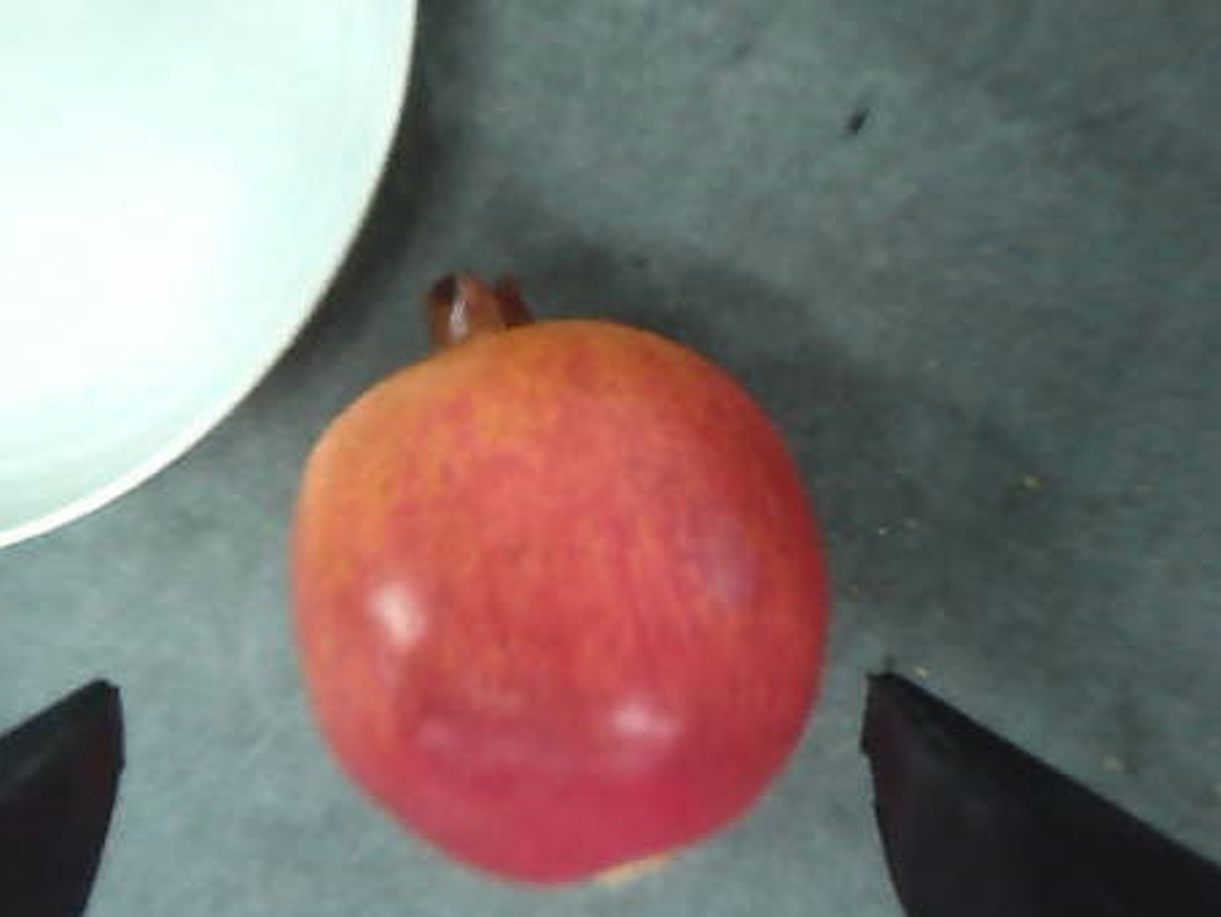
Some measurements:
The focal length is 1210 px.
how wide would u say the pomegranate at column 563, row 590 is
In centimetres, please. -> 7.5 centimeters
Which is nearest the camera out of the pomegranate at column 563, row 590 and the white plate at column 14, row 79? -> the pomegranate
